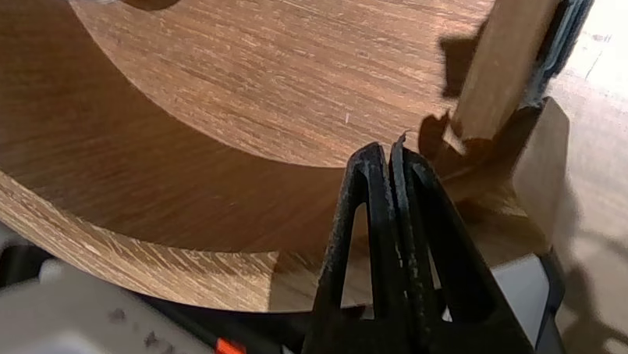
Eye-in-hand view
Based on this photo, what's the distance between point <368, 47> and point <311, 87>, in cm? The distance is about 3.5 centimetres.
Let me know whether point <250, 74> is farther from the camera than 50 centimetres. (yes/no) no
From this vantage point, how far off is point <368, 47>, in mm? 224 millimetres or so.
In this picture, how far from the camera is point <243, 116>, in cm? About 26.7 centimetres from the camera.
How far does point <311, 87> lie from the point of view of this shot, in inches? Close to 9.5 inches.
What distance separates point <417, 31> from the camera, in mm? Roughly 207 millimetres from the viewpoint.
